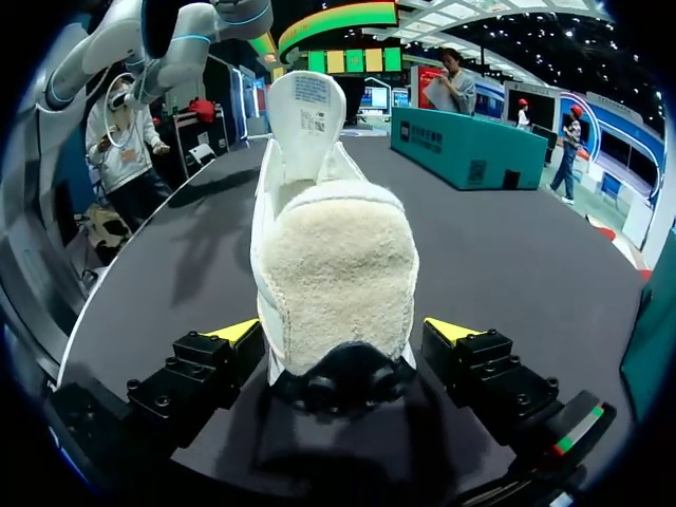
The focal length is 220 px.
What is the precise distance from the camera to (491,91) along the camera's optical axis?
4.751 m

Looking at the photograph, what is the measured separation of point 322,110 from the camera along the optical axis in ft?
0.462

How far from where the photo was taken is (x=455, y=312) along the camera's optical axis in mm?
160

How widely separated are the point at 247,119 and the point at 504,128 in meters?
6.082

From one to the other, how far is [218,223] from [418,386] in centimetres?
31.8

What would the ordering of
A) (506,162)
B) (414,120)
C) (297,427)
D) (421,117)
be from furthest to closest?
(414,120)
(421,117)
(506,162)
(297,427)

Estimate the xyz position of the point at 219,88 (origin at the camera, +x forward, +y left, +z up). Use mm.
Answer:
(3658, 2786, 3576)

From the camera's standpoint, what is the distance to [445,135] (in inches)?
14.61

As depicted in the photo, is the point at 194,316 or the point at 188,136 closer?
the point at 194,316

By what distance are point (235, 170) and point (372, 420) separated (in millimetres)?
611

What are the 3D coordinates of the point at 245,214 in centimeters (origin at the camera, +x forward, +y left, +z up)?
(31.3, 14.2, 4.3)

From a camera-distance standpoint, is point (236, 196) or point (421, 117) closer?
point (236, 196)

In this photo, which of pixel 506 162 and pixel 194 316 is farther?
pixel 506 162

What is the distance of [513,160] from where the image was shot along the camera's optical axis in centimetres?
34.0

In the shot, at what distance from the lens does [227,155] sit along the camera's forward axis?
2.443 ft

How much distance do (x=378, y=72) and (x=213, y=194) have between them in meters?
7.599

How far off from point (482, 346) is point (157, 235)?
0.428 m

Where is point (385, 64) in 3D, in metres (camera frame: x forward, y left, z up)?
(5.407, -1.437, 5.753)

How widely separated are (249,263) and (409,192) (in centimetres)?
27.1

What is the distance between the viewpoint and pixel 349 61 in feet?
17.714

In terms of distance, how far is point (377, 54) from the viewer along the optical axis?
17.069 feet

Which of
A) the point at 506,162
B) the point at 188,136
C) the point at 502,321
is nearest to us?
the point at 502,321

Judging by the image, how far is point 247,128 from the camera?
490.5 cm
